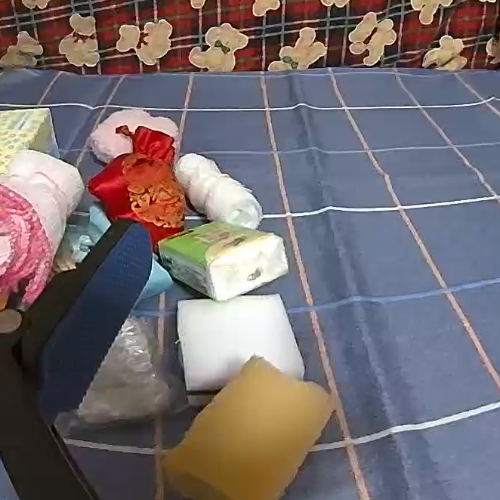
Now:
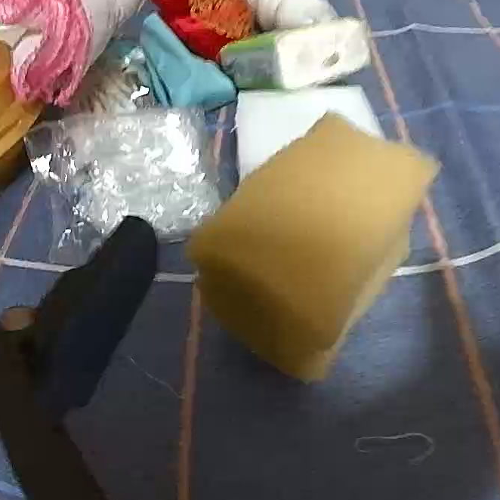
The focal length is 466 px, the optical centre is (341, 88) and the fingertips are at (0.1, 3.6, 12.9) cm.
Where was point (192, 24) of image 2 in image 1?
[132, 218]
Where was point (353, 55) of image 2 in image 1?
[273, 266]
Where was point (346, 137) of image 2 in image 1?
[269, 379]
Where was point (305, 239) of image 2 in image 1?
[244, 462]
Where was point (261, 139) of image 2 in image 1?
[200, 356]
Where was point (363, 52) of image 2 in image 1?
[282, 262]
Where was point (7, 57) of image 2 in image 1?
out of view
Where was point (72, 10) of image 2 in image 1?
[33, 228]
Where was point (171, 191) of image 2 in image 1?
[130, 386]
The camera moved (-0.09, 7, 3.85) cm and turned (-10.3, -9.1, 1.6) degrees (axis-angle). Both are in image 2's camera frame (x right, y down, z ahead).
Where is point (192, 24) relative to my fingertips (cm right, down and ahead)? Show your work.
In image 1: (132, 218)
Lens distortion: too large to triangulate
Depth by eye ≈ 24.5 cm
Right of the camera ≈ -8.2 cm
Down from the camera ≈ -3.5 cm
Offset = (right, down, depth) - fingertips = (-8.2, -3.5, 24.5) - (0.1, 3.6, 12.9) = (-8.3, -7.1, 11.6) cm
Is that point where the fingertips would close? no
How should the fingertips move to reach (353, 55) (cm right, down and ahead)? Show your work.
In image 1: (273, 266)
Lens distortion: too large to triangulate
Depth by eye ≈ 22.1 cm
Right of the camera = (x - centre x) · depth / focal length = (353 - 341) · 22.1 / 466 = 0.6 cm
Down from the camera = (y - centre y) · depth / focal length = (55 - 88) · 22.1 / 466 = -1.6 cm
Offset = (right, down, depth) - fingertips = (0.6, -1.6, 22.1) - (0.1, 3.6, 12.9) = (0.5, -5.2, 9.2) cm
Is that point where the fingertips would close? no
